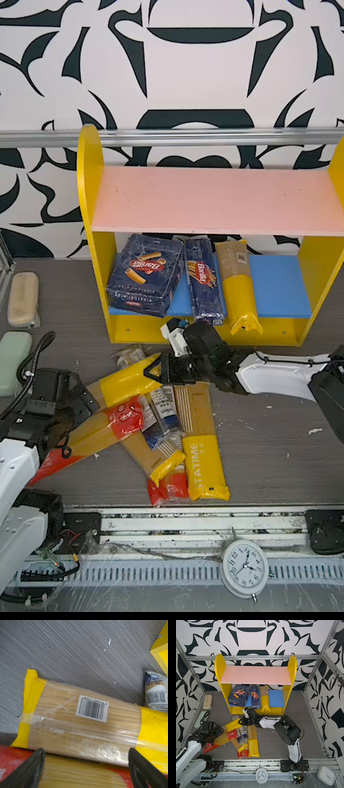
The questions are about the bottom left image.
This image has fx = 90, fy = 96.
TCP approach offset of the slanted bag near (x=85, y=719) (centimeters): 3
